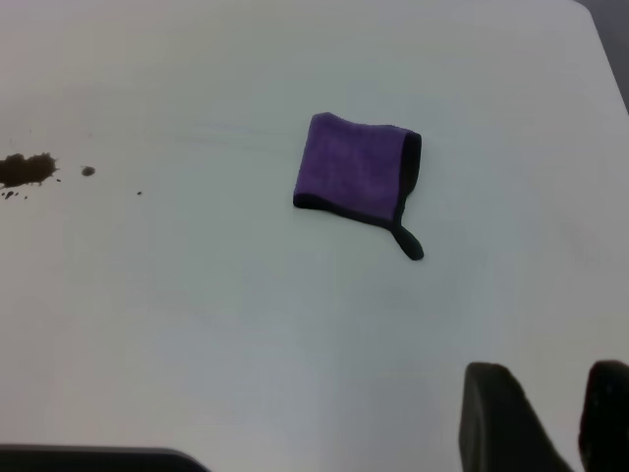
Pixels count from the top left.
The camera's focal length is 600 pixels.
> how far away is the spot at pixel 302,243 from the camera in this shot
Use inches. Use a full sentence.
The z-distance from the camera to the spot at pixel 302,243 is 22.2 inches.
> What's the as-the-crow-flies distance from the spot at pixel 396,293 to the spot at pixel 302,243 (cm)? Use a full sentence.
The 3D distance between the spot at pixel 396,293 and the spot at pixel 302,243 comes to 10.0 centimeters.
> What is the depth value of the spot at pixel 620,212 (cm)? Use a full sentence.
The spot at pixel 620,212 is at a depth of 58.8 centimeters.
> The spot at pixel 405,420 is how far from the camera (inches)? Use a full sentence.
The depth of the spot at pixel 405,420 is 18.8 inches.
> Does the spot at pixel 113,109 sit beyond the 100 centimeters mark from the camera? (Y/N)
N
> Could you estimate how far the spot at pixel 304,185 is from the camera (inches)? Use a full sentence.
Seen from the camera, the spot at pixel 304,185 lies at a depth of 22.6 inches.
